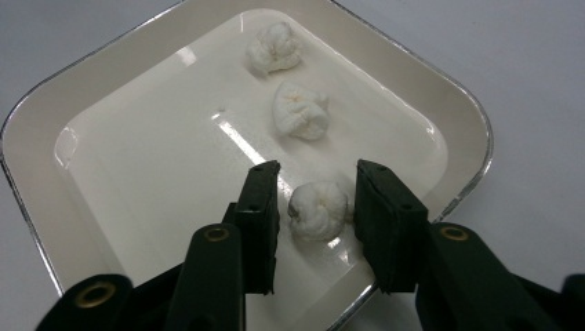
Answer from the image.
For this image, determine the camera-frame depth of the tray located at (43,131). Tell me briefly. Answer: Looks like 5.2 in.
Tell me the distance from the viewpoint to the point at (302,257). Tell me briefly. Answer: The point at (302,257) sits about 4.2 in away.
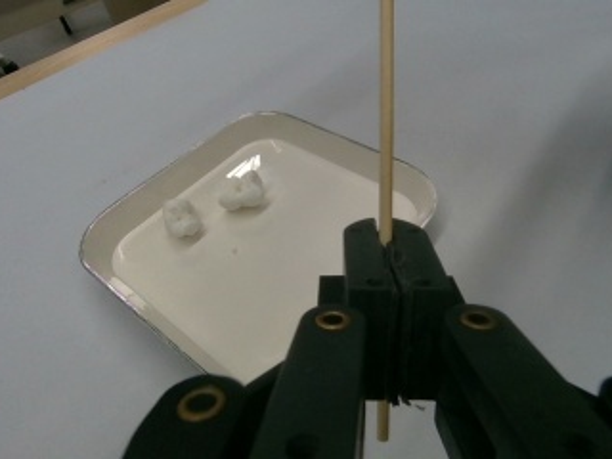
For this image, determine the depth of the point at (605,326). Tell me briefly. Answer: Looks like 6.8 in.
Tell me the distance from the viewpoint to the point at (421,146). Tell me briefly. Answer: The point at (421,146) sits about 10.6 in away.
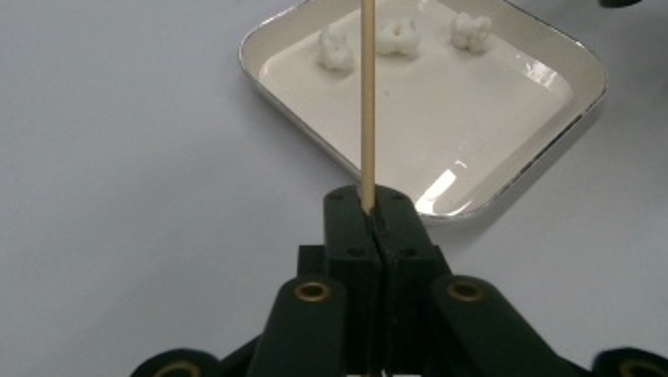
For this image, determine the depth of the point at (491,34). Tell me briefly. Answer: Looks like 10.3 in.
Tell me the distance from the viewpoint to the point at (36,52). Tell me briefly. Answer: The point at (36,52) sits about 9.5 in away.
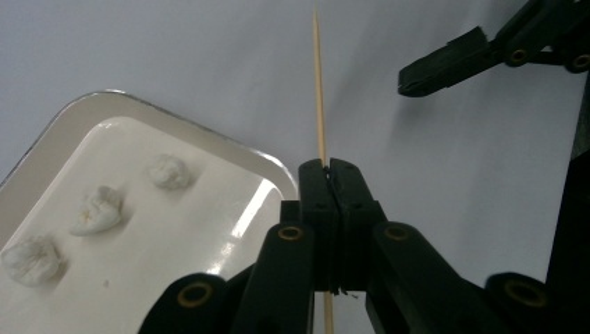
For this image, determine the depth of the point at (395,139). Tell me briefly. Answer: Looks like 7.1 in.
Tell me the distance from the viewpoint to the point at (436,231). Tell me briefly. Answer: The point at (436,231) sits about 6.5 in away.
